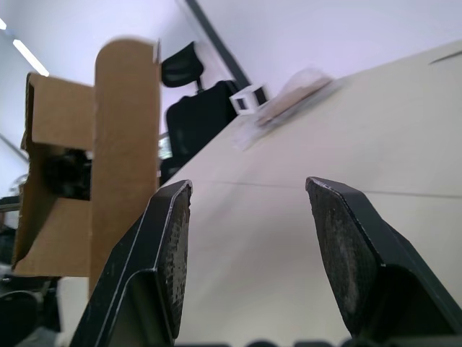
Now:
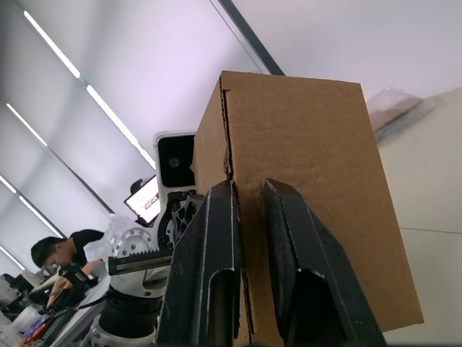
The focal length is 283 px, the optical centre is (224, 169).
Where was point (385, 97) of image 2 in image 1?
[304, 75]
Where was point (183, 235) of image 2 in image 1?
on the gripper
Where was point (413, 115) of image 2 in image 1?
[324, 92]
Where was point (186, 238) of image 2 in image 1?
on the gripper
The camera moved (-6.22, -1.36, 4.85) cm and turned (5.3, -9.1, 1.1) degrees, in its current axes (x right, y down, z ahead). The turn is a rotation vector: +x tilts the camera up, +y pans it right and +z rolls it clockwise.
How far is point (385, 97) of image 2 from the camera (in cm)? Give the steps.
In image 1: (304, 75)
Lens distortion: too large to triangulate
Depth ≈ 62.8 cm
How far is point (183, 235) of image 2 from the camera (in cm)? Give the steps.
In image 1: it moves with the camera, so can't triangulate
Depth ≈ 6.8 cm
